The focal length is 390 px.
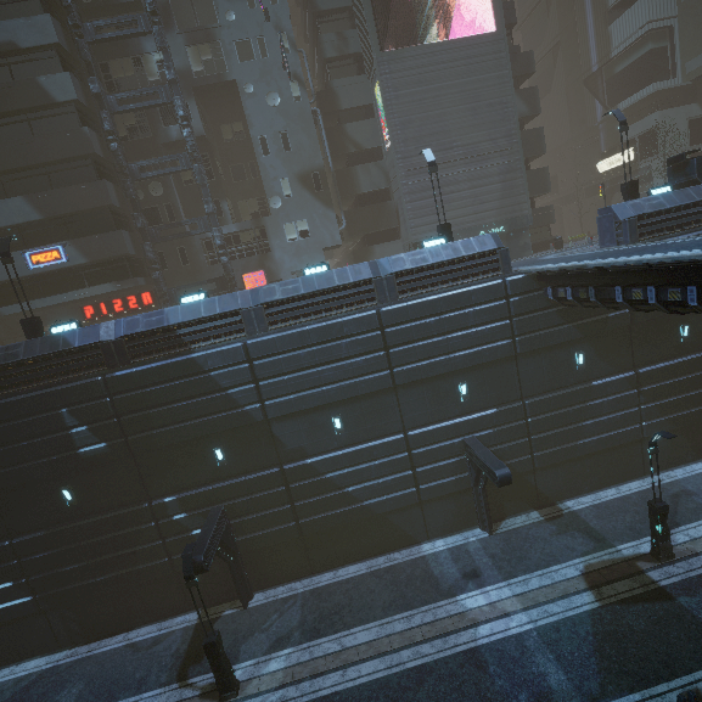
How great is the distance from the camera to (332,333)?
56.4 feet

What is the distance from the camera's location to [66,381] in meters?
16.9

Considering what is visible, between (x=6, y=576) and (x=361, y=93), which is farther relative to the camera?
(x=361, y=93)

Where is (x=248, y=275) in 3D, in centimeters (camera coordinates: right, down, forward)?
(-741, -551, 2866)

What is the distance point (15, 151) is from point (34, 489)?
64.5ft

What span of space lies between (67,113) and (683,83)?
50750 mm

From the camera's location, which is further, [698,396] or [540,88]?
[540,88]

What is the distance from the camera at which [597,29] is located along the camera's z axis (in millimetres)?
40530

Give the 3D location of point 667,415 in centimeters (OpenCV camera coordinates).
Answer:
(1634, 332, 1957)

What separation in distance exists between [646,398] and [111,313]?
33.4 metres

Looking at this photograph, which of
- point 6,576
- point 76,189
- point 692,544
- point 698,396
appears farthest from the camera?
point 76,189

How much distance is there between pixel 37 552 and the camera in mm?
17711

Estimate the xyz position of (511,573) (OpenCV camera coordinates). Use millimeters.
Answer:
(6848, 9461, 16327)

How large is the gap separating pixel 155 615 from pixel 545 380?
859 inches

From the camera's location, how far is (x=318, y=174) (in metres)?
28.1

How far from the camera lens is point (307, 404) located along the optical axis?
693 inches

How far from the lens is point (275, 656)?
15.4 metres

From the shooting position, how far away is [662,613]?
13132 millimetres

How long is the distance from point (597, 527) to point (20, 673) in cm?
2685

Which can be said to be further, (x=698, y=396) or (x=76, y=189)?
(x=76, y=189)

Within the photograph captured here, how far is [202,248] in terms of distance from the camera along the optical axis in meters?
28.2

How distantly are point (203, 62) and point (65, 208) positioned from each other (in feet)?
43.3

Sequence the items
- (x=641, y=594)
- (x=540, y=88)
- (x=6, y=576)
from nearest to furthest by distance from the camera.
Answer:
(x=641, y=594) → (x=6, y=576) → (x=540, y=88)
